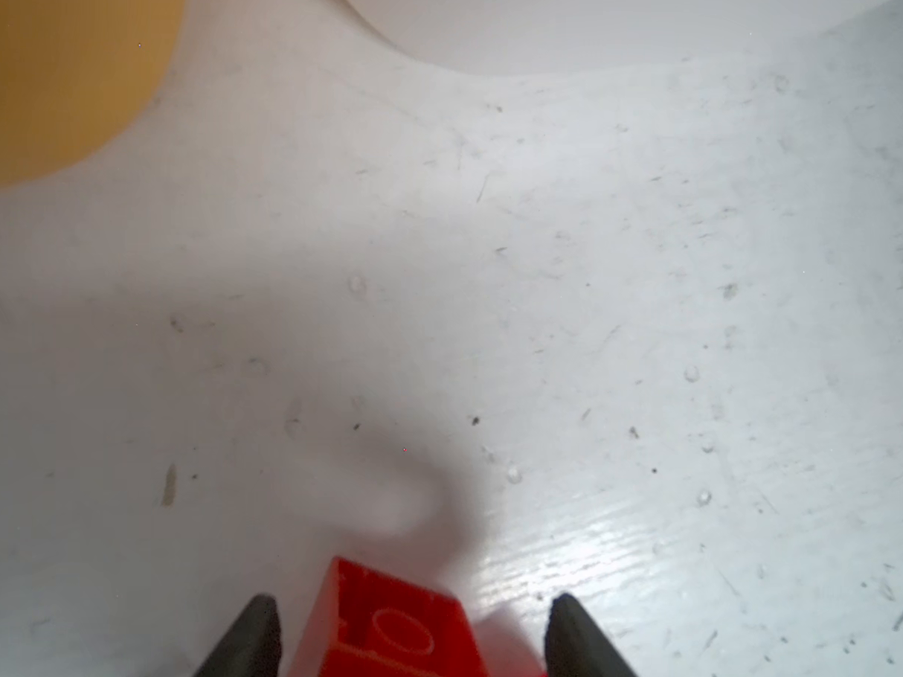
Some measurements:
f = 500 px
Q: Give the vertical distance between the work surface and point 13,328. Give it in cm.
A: It's 0.0 cm up.
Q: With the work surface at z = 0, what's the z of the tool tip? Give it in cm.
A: The drop is 2.0 cm.
